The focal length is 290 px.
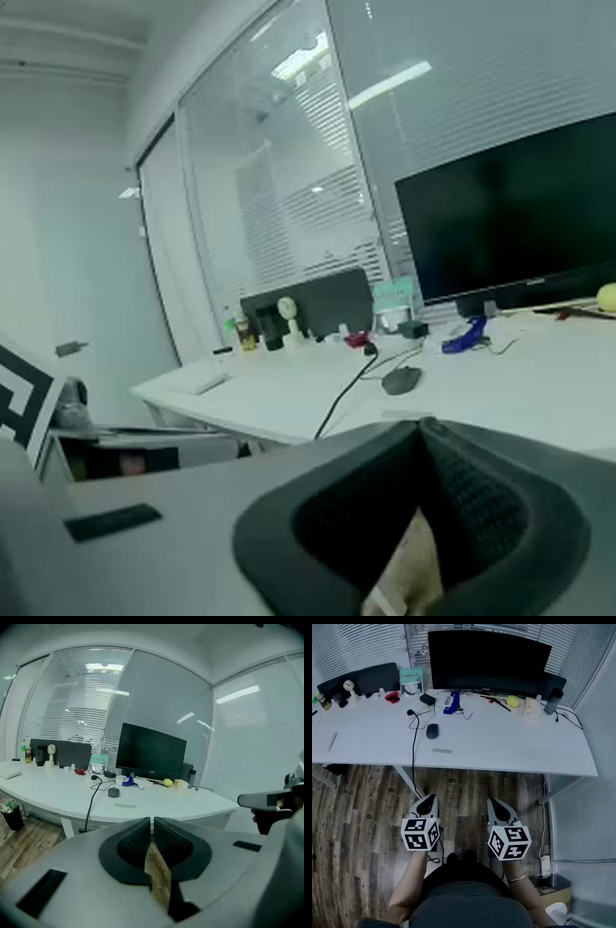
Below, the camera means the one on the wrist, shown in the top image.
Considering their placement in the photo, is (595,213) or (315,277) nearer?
(595,213)

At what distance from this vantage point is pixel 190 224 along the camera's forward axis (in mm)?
1855

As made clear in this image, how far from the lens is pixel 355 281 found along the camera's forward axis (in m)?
1.05

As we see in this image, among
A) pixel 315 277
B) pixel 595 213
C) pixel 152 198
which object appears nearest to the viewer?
pixel 595 213

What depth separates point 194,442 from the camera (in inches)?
7.22

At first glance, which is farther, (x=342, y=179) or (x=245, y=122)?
(x=245, y=122)

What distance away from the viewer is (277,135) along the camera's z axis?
124.1 cm

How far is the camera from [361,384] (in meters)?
0.65

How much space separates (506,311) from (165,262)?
2.37m

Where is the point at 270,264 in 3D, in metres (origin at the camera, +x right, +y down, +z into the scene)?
(-0.187, -0.208, 1.468)

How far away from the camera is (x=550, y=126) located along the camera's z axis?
51.9cm

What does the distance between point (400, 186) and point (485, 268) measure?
323 millimetres

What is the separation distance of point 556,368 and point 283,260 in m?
1.20

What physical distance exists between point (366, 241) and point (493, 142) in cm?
54.3

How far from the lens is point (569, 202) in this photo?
0.44m

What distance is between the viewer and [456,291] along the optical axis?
2.230ft

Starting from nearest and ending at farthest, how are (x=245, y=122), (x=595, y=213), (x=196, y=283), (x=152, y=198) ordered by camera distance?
1. (x=595, y=213)
2. (x=245, y=122)
3. (x=196, y=283)
4. (x=152, y=198)

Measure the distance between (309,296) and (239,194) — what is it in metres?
0.72

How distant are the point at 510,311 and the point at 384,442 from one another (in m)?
0.75

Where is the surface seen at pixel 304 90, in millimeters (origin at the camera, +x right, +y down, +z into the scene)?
(-71, -899, 1075)

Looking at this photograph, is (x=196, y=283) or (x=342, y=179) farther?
(x=196, y=283)

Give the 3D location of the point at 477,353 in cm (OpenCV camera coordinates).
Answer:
(35.8, 10.8, 56.0)

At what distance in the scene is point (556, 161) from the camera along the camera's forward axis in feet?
1.45
